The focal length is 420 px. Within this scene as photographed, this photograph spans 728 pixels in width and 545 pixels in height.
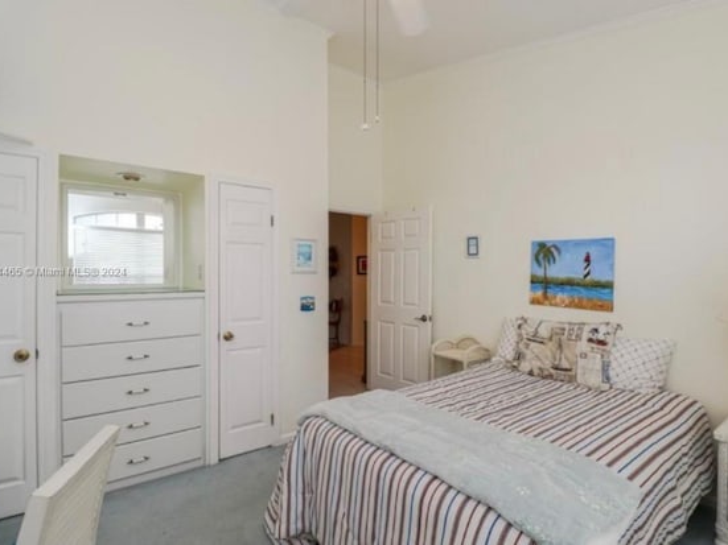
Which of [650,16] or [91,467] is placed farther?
[650,16]

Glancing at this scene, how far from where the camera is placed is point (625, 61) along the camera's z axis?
9.86ft

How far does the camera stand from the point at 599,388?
276 centimetres

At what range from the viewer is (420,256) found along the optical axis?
4.28 metres

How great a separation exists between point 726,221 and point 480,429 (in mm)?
2137

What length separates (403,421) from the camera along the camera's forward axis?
6.59 ft

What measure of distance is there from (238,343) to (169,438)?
0.77 m

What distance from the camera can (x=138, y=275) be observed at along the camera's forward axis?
3469 mm

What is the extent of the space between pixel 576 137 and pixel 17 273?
151 inches

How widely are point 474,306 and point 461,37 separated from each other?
2.36m

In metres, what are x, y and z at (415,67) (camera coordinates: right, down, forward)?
(0.52, -2.06, 4.24)

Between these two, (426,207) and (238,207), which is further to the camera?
(426,207)

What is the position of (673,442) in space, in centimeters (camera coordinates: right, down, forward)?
(156, 86, 206)

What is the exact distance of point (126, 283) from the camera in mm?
3419

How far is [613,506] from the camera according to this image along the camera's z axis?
137cm

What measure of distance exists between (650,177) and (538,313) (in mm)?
1288

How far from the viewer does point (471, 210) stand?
395cm

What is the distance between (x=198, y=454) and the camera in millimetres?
3093

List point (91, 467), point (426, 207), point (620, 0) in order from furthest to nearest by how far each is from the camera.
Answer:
point (426, 207) → point (620, 0) → point (91, 467)

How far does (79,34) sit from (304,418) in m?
2.67

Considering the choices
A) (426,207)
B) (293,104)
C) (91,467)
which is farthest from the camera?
(426,207)

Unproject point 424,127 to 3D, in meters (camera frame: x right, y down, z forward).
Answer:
(0.64, -1.50, 4.36)

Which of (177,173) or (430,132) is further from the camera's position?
(430,132)
